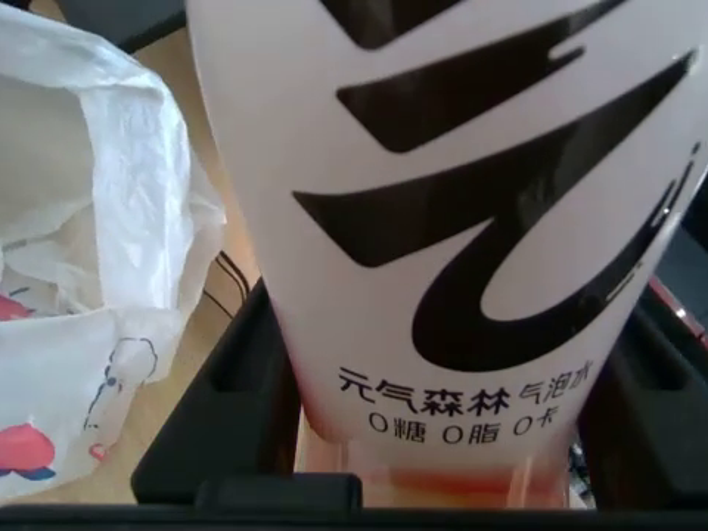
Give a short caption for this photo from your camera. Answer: Sparkling water bottle held up close
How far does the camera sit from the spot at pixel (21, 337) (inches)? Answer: Roughly 9.4 inches.
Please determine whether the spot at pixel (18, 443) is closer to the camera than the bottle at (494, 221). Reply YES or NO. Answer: NO.
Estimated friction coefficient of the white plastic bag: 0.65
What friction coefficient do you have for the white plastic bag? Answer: 0.65
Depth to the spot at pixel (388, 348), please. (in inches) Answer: Roughly 2.6 inches.
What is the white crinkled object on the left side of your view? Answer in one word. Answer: bag
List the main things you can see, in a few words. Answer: a drink bottle, a white plastic bag, dark gripper parts, thin black cables
